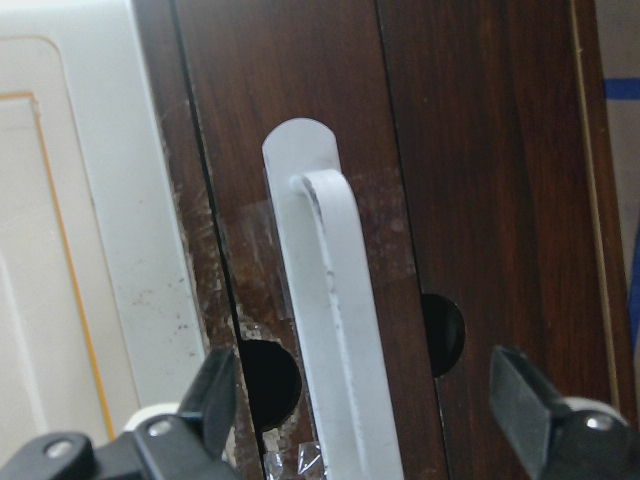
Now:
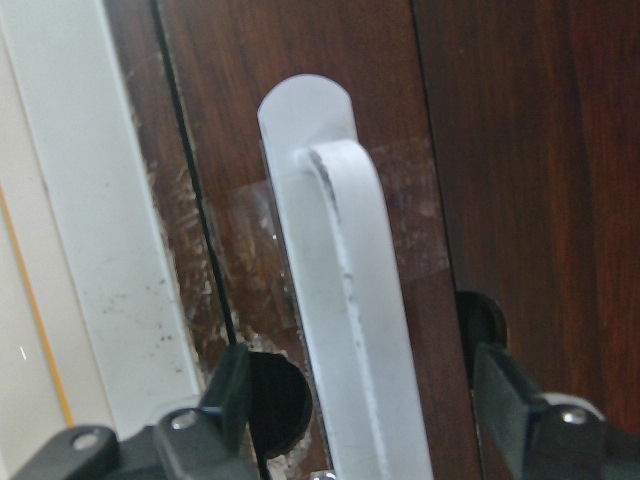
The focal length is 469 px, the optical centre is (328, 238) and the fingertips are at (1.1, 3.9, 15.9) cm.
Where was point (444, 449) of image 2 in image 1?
[412, 428]
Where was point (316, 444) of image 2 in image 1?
[304, 419]
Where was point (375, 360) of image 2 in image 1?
[352, 342]
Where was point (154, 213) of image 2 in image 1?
[177, 224]
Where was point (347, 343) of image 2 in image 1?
[330, 332]
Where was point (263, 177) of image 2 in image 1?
[265, 197]
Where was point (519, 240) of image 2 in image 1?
[474, 252]
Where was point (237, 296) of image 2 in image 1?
[242, 292]
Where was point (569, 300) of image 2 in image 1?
[517, 303]
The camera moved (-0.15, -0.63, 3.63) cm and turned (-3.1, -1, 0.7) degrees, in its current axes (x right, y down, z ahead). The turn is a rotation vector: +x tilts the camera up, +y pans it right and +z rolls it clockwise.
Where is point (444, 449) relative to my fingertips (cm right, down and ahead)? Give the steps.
In image 1: (412, 428)
Lens distortion: small
With the camera's turn undone = (412, 428) rotated by (3.1, 1, -0.7) degrees = (421, 399)
Shift in y = 399 - 449 = -50 px
Pixels from centre = 399 - 238 = 161 px
Depth = (focal length × move down - pixels from centre × move ahead) / shift = (469 × (-0.63) - 161 × 3.63) / (-50) = (-295.47 - 584.43) / (-50) = -879.9 / (-50) = 17.6 cm
Right of the camera = (x - centre x) × depth / focal length = (444 - 328) × 17.6 / 469 = 4.4 cm
Down from the camera = (y - centre y) × depth / focal length = (449 - 238) × 17.6 / 469 = 7.9 cm
From the fingertips = (right, down, depth) - fingertips = (4.4, 7.9, 17.6) - (1.1, 3.9, 15.9) = (3.3, 4.0, 1.7) cm
Is that point where the fingertips would close? no
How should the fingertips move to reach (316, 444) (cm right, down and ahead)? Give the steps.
In image 1: (304, 419)
Lens distortion: small
With the camera's turn undone = (304, 419) rotated by (3.1, 1, -0.7) degrees = (315, 391)
Shift in y = 391 - 444 = -53 px
Pixels from centre = 391 - 238 = 153 px
Depth = (focal length × move down - pixels from centre × move ahead) / shift = (469 × (-0.63) - 153 × 3.63) / (-53) = (-295.47 - 555.39) / (-53) = -850.86 / (-53) = 16.1 cm
Right of the camera = (x - centre x) × depth / focal length = (316 - 328) × 16.1 / 469 = -0.4 cm
Down from the camera = (y - centre y) × depth / focal length = (444 - 238) × 16.1 / 469 = 7.1 cm
From the fingertips = (right, down, depth) - fingertips = (-0.4, 7.1, 16.1) - (1.1, 3.9, 15.9) = (-1.5, 3.2, 0.2) cm
Is that point where the fingertips would close? no
